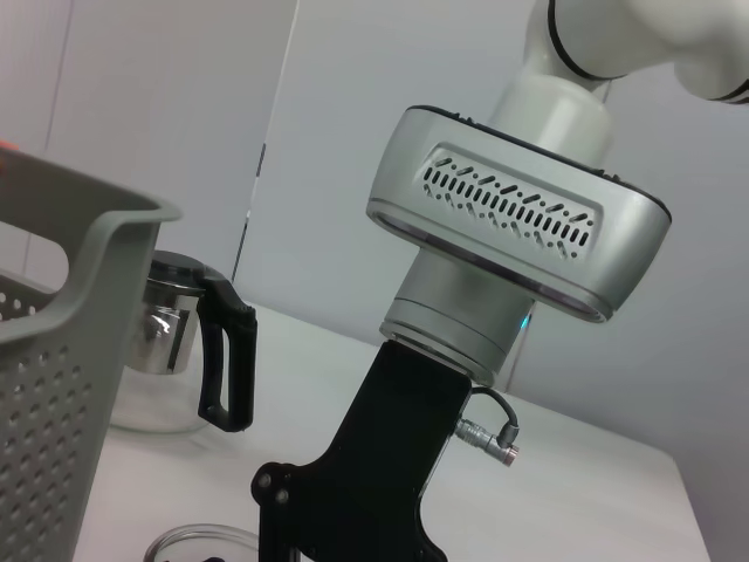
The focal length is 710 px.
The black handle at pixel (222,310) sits 19.6 inches from the camera.
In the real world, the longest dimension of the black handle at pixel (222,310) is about 4.3 inches.
